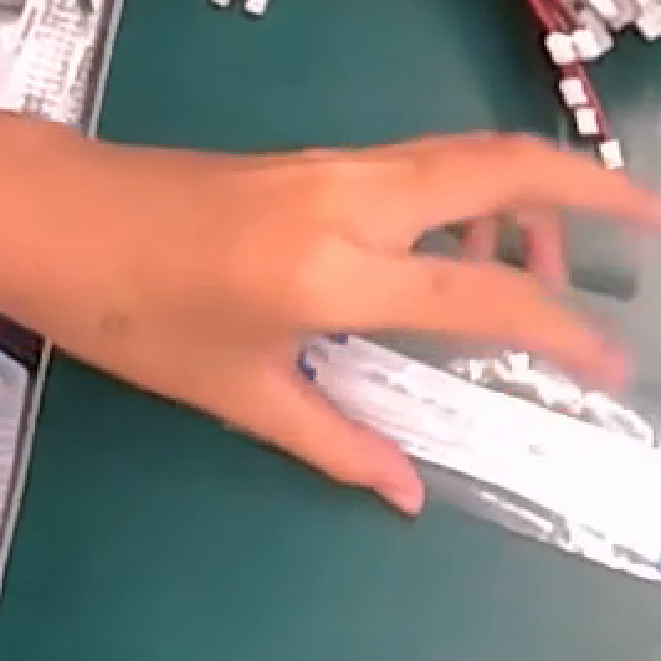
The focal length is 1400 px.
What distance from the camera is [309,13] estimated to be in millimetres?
422

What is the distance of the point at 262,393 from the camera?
34.0 cm

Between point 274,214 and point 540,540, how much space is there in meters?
0.113

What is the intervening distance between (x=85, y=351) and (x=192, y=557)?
0.206ft

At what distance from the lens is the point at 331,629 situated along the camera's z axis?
0.361 m

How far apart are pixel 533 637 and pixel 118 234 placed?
0.143 m

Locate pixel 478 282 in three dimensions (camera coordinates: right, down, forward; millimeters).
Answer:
(33, -11, 313)

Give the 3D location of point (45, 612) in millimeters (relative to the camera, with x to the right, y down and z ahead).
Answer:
(-68, 67, 357)

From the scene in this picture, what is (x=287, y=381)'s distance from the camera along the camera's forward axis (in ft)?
1.109

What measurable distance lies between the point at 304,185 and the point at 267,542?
9.8 centimetres

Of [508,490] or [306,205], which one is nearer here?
[306,205]

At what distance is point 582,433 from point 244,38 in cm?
16.0

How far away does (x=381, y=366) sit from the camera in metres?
0.373

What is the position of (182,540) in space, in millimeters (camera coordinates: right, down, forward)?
(-36, 52, 363)

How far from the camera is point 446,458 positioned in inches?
14.47

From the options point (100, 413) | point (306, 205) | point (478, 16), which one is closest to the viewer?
point (306, 205)

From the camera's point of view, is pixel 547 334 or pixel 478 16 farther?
pixel 478 16

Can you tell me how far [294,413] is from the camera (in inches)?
13.57

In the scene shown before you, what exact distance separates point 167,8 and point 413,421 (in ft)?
0.488

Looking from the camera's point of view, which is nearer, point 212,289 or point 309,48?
point 212,289

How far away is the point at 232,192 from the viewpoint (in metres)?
0.320

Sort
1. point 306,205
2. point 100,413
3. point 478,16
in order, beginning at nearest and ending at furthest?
point 306,205, point 100,413, point 478,16

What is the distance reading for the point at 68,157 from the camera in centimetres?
33.6
